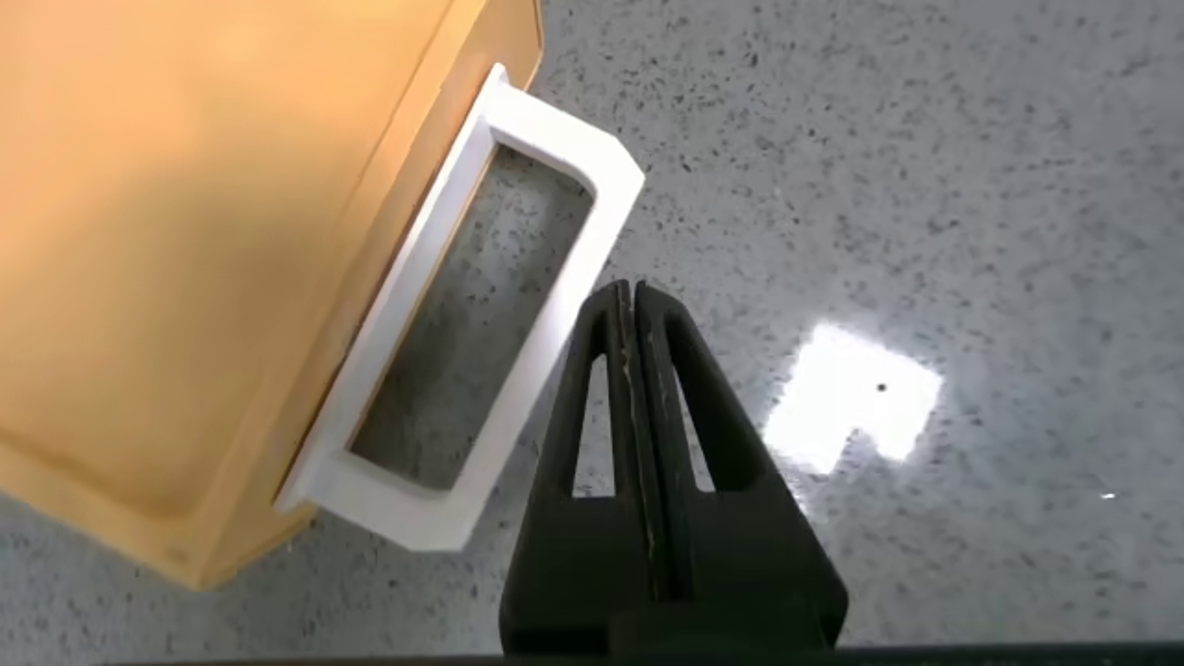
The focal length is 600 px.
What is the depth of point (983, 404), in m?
0.23
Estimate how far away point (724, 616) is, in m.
0.07
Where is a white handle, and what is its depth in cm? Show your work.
Location: (420, 517)
Edges: (367, 528), (571, 116)
Size in pixels = √((571 − 367)² + (528 − 116)²) = 460 px
Real size ≈ 14.3 cm
Distance from the camera = focal length × real size / size in pixels = 600 × 14.3 / 460 = 18.7 cm
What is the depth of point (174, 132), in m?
0.16
